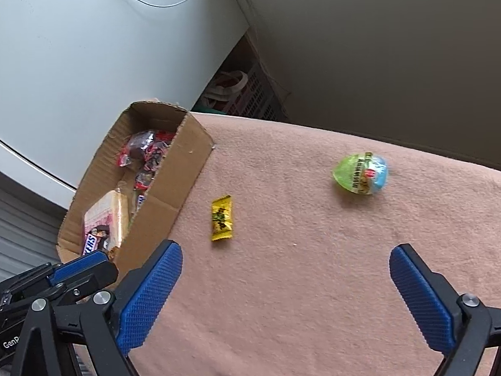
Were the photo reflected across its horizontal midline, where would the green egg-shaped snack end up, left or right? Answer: right
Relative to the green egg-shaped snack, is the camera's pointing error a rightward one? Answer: no
